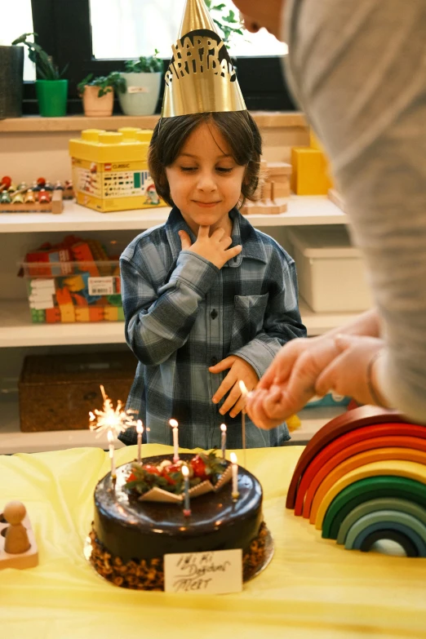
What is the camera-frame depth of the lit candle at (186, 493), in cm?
106.7
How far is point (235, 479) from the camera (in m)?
1.12
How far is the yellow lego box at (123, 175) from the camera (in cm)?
245.1
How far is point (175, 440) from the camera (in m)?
1.22
